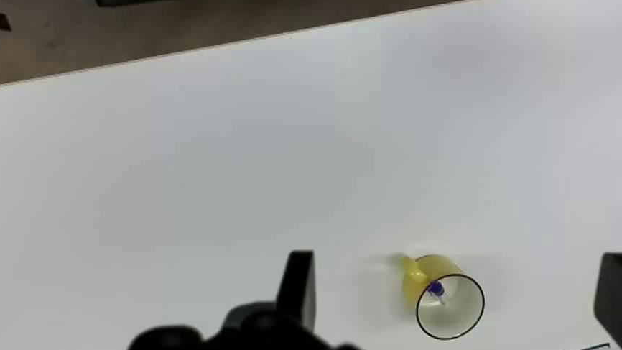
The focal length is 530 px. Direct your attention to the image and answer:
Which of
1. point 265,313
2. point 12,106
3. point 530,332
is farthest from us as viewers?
point 530,332

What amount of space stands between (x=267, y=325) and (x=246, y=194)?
1.936 ft

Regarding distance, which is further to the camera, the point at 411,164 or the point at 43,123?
the point at 411,164

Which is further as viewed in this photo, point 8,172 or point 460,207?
point 460,207

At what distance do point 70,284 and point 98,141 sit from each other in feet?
0.629

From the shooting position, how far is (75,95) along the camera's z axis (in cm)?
64.6

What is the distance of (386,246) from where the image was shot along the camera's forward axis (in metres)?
0.738

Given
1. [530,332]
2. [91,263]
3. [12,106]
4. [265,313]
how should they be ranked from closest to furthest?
1. [265,313]
2. [12,106]
3. [91,263]
4. [530,332]

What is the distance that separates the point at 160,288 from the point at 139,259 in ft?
0.161

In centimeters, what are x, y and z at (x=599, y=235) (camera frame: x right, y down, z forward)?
(44.5, 9.3, 77.2)

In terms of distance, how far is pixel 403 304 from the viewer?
0.763m

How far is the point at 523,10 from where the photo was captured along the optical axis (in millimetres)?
676

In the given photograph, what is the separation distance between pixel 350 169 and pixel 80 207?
341mm

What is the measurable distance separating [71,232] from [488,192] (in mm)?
554

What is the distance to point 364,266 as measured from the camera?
29.20 inches

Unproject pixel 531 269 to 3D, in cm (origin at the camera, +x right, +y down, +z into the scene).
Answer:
(33.9, 14.4, 77.4)

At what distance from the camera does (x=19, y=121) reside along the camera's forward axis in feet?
2.119

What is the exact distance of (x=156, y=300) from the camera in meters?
0.720

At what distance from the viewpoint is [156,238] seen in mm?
699

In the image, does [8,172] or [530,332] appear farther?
[530,332]

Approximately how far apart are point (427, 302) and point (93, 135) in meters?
0.491

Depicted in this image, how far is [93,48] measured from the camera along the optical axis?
4.370ft

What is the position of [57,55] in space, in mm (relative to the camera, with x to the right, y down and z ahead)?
(-592, -278, 1328)
